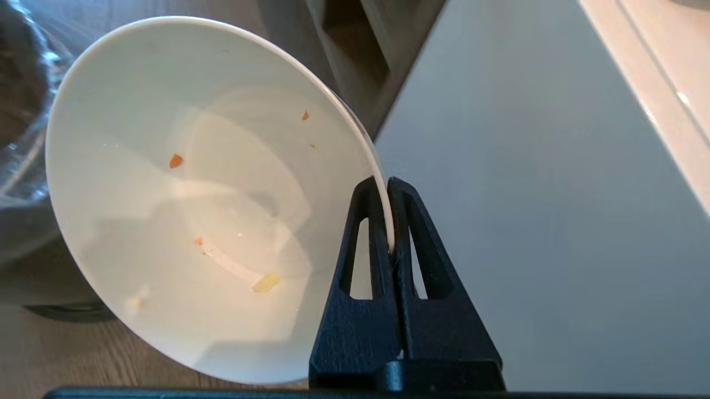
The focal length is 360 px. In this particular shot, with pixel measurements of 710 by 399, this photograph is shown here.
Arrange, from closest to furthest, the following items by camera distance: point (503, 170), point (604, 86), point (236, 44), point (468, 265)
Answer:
point (236, 44), point (604, 86), point (503, 170), point (468, 265)

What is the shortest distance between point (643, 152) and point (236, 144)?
0.17m

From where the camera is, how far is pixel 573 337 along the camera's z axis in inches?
7.61

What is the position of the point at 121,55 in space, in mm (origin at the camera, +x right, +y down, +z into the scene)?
(-78, -48, 118)

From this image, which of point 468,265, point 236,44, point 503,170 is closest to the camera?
point 236,44

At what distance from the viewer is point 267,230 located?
0.585 ft

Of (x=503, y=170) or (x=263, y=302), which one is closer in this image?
(x=263, y=302)

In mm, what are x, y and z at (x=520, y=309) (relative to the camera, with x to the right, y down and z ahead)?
(107, 71, 232)

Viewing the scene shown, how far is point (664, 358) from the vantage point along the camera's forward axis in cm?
14.8

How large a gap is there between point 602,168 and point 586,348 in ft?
0.33

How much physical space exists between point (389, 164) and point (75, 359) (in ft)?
1.44

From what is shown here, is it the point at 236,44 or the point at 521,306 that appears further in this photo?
the point at 521,306

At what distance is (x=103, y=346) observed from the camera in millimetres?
435

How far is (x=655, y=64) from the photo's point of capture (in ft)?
0.49

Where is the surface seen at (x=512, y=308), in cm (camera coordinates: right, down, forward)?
(10.5, 7.3, 23.9)

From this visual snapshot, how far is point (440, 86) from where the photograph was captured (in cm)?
25.0

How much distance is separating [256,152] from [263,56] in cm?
5.5

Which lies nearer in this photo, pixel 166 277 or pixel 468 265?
pixel 166 277

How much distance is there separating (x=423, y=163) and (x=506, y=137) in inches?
4.29

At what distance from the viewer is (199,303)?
0.529ft

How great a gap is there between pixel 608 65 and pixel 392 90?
19.9 cm

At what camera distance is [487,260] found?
0.25m

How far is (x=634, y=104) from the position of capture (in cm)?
13.6
